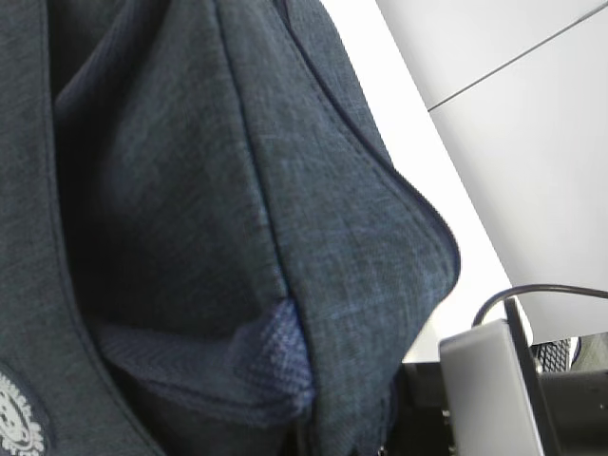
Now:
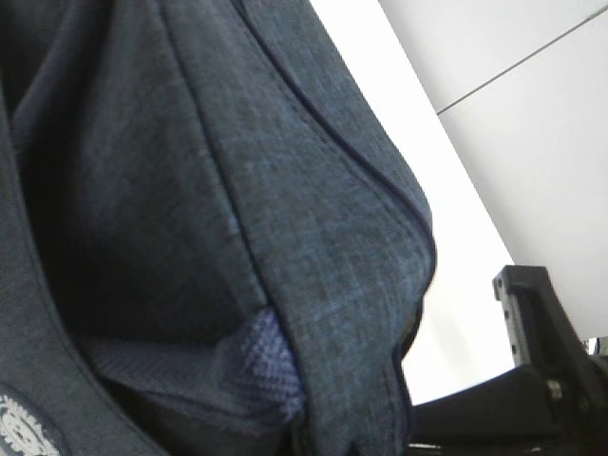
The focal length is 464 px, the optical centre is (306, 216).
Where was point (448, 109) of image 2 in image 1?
[440, 106]
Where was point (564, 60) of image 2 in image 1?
[557, 60]
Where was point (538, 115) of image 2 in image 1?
[529, 114]
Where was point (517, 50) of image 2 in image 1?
[510, 49]
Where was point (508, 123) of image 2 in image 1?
[499, 122]
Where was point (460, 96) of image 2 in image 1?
[452, 92]
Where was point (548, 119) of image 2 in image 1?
[539, 118]
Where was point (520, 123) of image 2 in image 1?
[510, 122]
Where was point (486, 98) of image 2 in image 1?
[478, 96]
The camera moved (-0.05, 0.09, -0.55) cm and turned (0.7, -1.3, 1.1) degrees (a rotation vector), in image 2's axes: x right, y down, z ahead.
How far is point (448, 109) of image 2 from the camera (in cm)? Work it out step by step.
Same point in image 1: (440, 106)
Lens distortion: small
Corrected for the turn = (440, 106) rotated by (-0.7, 1.3, -1.1) degrees = (449, 109)
Disparity in x = 449 - 448 = 1 px, too small to triangulate
Depth by eye ~ 59.8 cm
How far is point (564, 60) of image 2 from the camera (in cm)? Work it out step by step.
Same point in image 1: (557, 60)
Lens distortion: small
Corrected for the turn = (557, 60) rotated by (-0.7, 1.3, -1.1) degrees = (567, 59)
Disparity in x = 567 - 564 = 3 px, too small to triangulate
Depth by eye ~ 52.9 cm
